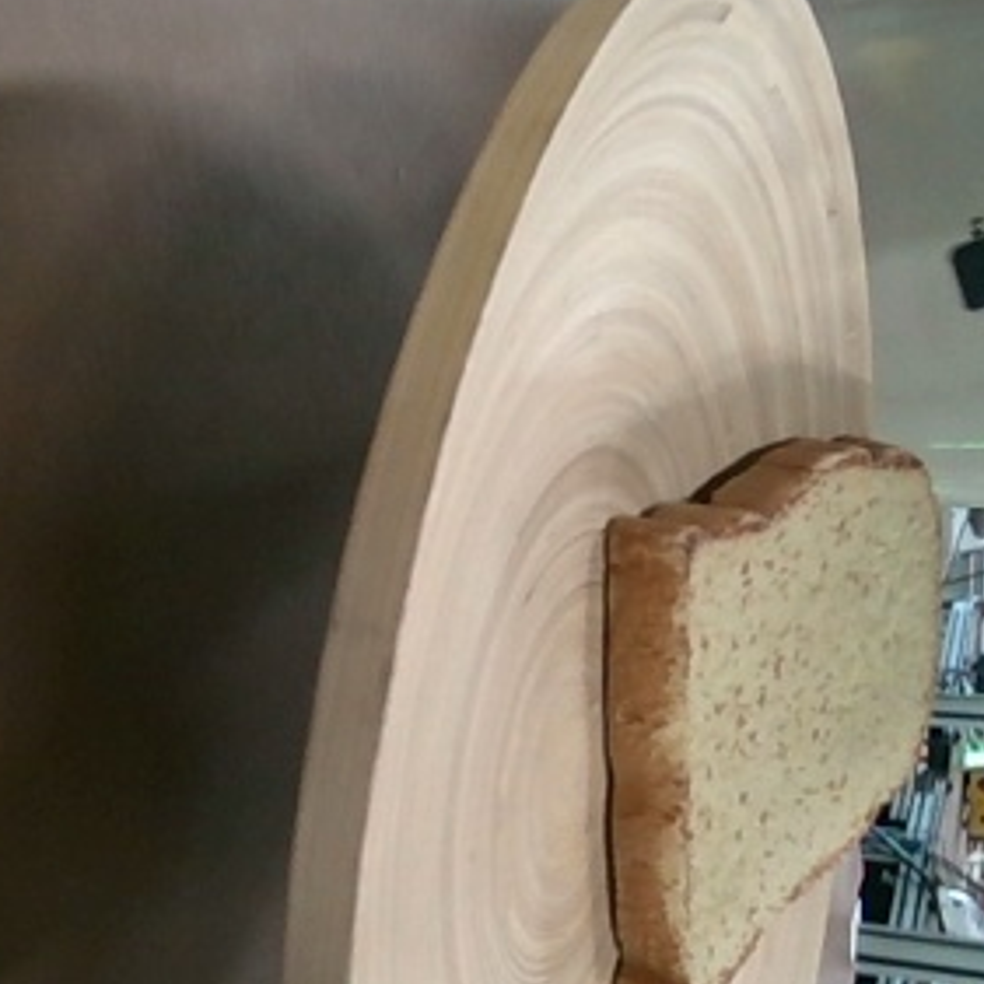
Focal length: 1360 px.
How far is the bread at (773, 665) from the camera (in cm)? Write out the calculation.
Physical span ≈ 10.0 cm
Endpoints: (773, 446), (773, 912)
Span in pixels = 912 - 446 = 466 px
Distance = focal length · physical span / span in pixels = 1360 · 10.0 / 466 = 29.2 cm
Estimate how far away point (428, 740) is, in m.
0.190
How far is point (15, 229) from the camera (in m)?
0.211
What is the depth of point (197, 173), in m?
0.256
